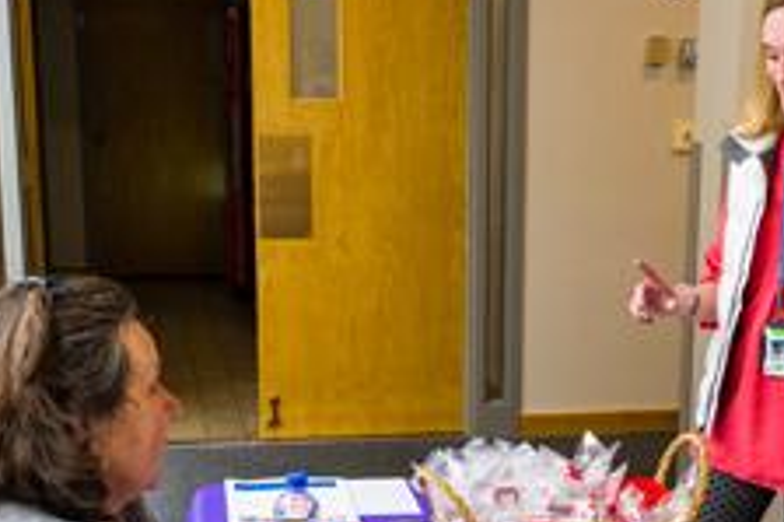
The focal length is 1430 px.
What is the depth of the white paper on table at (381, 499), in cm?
234.2
